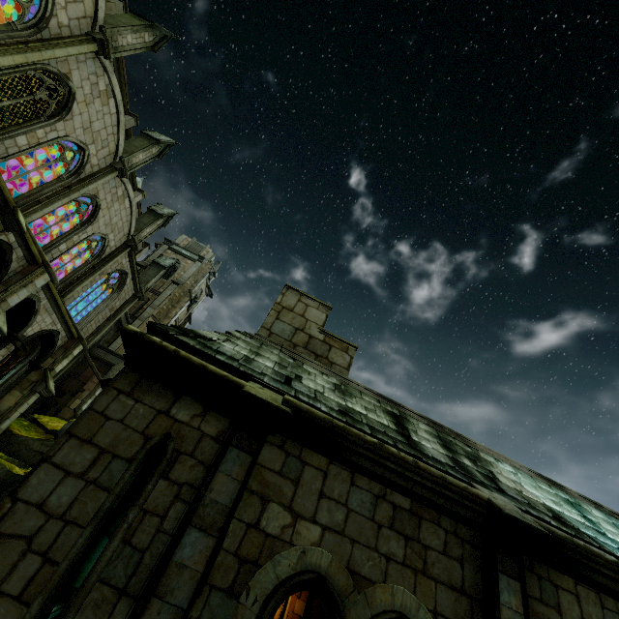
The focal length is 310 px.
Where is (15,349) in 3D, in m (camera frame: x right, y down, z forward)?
(-13.29, 1.82, 14.01)

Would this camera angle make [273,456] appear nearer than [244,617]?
No

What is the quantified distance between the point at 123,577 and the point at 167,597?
0.48 metres

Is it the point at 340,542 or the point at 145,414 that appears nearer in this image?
the point at 340,542

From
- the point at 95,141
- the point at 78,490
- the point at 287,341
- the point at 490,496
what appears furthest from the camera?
the point at 95,141

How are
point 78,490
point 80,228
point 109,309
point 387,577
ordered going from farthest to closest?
point 109,309, point 80,228, point 387,577, point 78,490

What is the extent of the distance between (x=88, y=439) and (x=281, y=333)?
160 inches

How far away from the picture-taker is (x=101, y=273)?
2152cm

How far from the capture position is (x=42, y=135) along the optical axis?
13531 millimetres

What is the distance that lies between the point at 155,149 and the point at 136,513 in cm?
2293

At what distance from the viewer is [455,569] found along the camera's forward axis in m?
3.87

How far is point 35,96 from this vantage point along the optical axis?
12.7 metres

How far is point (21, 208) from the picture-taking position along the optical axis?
46.6ft

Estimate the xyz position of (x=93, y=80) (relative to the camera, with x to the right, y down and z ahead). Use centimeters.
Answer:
(-1014, -1073, 1452)

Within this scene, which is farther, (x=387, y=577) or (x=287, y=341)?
(x=287, y=341)

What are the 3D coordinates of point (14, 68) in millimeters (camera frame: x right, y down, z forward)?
(-10898, -8930, 11453)

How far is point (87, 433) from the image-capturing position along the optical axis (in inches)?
142

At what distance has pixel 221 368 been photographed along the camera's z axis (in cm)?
461

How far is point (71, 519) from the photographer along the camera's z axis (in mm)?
3137

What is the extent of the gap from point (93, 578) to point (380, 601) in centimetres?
297

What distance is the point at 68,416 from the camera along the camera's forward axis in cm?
2008

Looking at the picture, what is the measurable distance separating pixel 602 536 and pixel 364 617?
498 cm

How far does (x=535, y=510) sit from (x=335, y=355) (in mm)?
4315
